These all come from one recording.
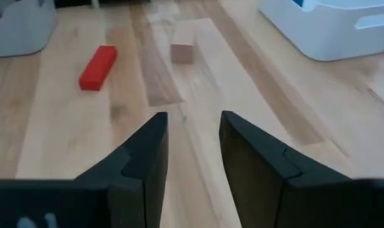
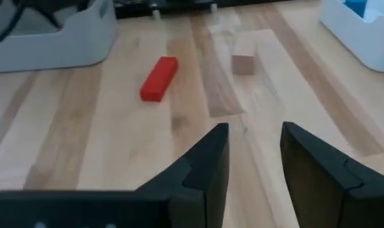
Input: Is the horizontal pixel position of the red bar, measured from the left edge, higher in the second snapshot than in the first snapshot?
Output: yes
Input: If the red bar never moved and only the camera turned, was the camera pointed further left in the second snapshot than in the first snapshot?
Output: yes
